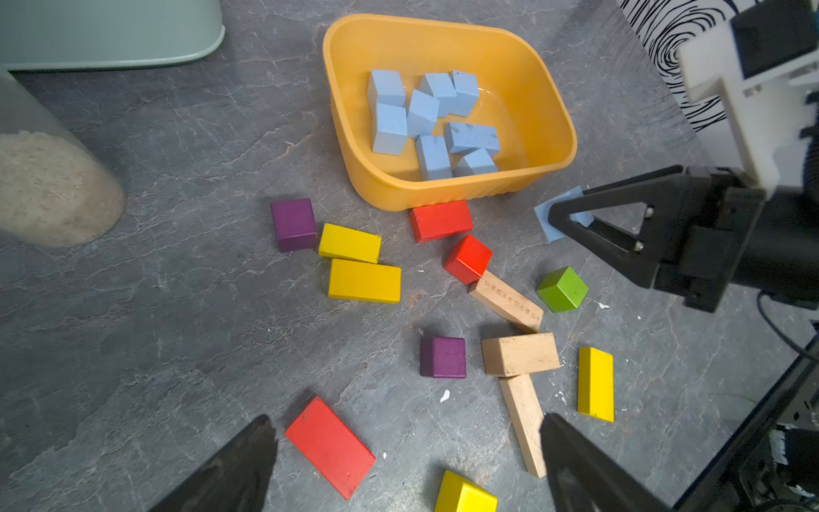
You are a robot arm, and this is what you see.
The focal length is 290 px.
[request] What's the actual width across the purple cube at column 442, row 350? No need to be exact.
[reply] 0.04 metres.
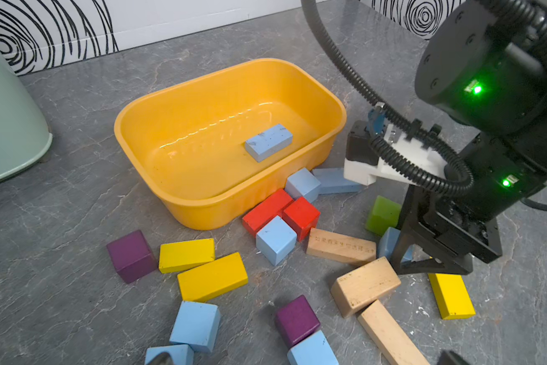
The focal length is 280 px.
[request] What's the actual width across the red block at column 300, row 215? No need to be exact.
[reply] 0.03 metres.
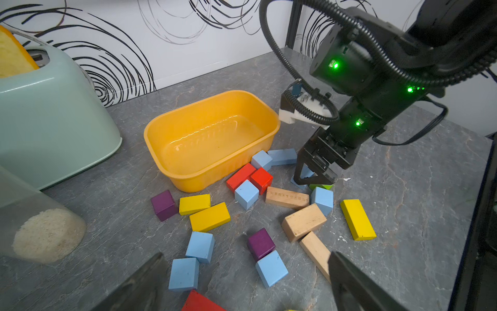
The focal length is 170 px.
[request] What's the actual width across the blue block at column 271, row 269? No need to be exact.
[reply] 0.03 metres.
